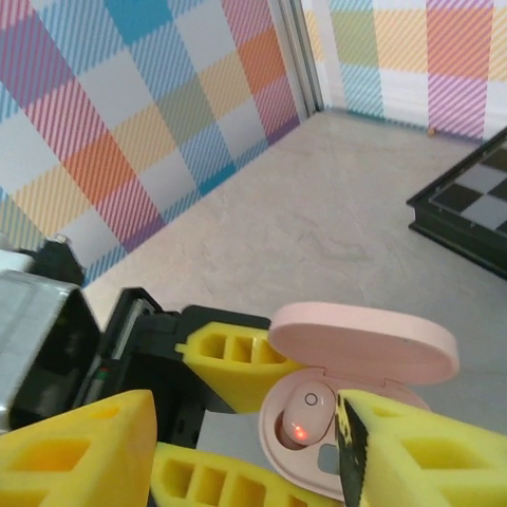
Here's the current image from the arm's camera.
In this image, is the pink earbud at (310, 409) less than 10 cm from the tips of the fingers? Yes.
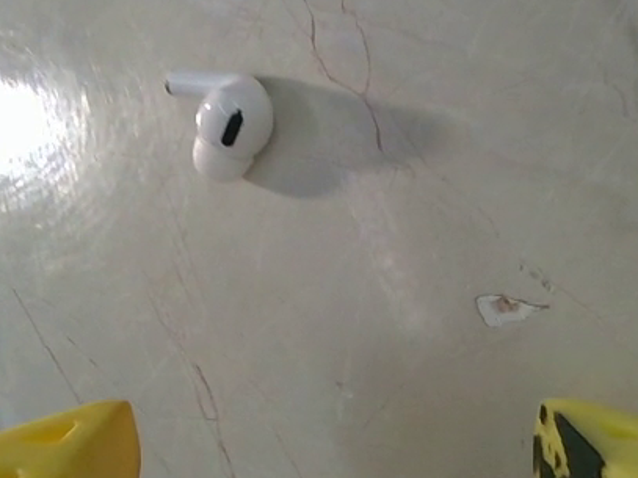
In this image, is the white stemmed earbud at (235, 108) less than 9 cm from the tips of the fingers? Yes.
